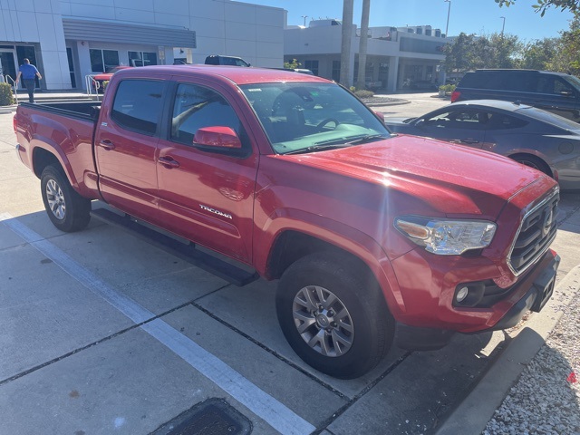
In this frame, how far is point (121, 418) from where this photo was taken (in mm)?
2697

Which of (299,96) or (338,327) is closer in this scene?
(338,327)

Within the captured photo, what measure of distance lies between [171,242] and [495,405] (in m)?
2.86

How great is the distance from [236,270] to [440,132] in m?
5.38

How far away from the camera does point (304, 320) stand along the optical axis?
3.13 metres

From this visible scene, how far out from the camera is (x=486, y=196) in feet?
8.83

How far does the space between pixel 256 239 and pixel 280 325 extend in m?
0.67

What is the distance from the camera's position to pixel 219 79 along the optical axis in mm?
3639

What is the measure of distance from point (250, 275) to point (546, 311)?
99.9 inches

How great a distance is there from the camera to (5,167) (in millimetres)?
8977

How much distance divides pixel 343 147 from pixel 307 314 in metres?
1.32

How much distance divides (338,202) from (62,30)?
1188 inches

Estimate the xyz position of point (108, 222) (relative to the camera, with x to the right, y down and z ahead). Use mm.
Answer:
(-1914, 52, 4789)

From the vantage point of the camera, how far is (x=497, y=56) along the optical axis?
42.7 metres

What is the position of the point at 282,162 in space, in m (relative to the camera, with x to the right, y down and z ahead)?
(-0.05, -0.37, 3.09)

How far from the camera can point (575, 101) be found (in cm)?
1077

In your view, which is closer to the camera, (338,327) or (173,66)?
(338,327)

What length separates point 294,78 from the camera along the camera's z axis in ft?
13.4

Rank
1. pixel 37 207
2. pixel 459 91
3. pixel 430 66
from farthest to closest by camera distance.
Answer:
pixel 430 66 → pixel 459 91 → pixel 37 207

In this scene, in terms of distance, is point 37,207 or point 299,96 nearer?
point 299,96

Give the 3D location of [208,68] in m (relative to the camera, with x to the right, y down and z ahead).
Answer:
(-0.73, -1.35, 4.11)

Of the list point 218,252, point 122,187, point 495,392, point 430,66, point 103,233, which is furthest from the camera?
point 430,66

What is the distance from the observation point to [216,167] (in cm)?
344
